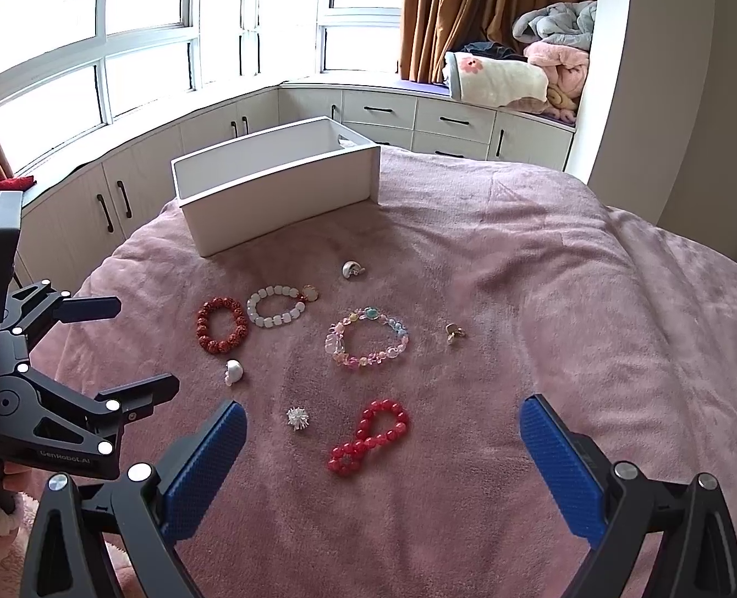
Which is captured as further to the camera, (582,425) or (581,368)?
(581,368)

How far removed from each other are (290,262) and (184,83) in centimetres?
194.0

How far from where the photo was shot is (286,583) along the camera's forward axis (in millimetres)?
178

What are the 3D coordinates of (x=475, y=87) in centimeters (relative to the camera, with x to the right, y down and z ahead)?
(44.1, -89.7, 117.4)

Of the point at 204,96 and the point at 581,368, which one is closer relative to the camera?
the point at 581,368

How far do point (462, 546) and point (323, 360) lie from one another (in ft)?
0.69

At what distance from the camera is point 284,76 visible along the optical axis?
1.73m

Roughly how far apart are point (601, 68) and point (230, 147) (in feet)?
4.36

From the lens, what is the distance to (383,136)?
4.880 ft

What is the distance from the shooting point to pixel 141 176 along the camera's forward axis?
86.0 centimetres

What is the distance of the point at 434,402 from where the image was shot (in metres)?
0.29

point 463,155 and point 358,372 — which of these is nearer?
point 358,372

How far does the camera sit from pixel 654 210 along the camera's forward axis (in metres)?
0.96

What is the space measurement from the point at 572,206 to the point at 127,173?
1157mm

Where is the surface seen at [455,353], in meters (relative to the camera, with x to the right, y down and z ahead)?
(0.087, 0.054, 0.329)

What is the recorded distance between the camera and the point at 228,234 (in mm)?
434

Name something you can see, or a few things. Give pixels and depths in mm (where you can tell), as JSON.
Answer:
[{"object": "pastel bead bracelet", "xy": [366, 343]}, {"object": "white bead bracelet", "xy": [277, 306]}, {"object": "twisted red bead bracelet", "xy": [369, 436]}, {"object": "carved red-brown bracelet", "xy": [221, 324]}, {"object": "white box", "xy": [274, 184], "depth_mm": 418}]

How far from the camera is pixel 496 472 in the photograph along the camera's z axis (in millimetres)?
240
